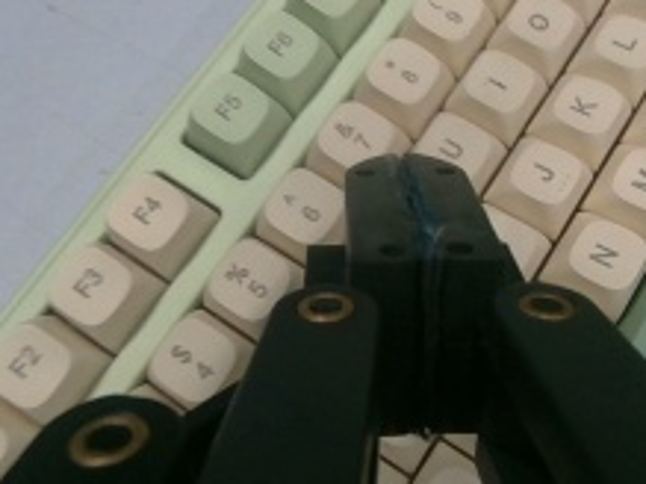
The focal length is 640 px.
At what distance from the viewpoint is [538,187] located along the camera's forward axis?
0.13 m

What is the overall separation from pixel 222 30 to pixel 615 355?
165 millimetres

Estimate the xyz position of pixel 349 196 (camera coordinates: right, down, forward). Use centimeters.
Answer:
(0.4, -0.7, 10.2)

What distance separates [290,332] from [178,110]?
9.4cm

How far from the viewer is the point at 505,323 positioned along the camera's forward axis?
0.246 ft

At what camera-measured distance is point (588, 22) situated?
14.5 cm

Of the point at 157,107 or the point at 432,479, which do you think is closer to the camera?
the point at 432,479

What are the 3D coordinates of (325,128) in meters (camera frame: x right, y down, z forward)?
(0.001, -0.024, 0.138)

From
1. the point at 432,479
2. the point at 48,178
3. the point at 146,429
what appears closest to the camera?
the point at 146,429

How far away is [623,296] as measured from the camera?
0.396ft

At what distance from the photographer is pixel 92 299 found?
132 millimetres

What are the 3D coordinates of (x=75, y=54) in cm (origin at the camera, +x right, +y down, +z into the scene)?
(-7.7, -5.9, 20.7)

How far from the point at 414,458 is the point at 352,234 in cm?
5.2

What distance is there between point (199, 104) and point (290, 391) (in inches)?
3.62

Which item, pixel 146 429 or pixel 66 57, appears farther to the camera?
pixel 66 57

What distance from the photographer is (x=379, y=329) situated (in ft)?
0.25

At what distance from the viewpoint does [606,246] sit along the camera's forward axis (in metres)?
0.12

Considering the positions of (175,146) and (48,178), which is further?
(48,178)

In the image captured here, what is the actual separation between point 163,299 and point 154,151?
3.6cm

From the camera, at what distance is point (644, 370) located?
65 mm

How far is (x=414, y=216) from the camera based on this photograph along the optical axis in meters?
0.10

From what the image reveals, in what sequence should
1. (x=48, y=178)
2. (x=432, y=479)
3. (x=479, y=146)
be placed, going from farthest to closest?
(x=48, y=178)
(x=479, y=146)
(x=432, y=479)

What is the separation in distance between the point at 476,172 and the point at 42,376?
3.80 inches
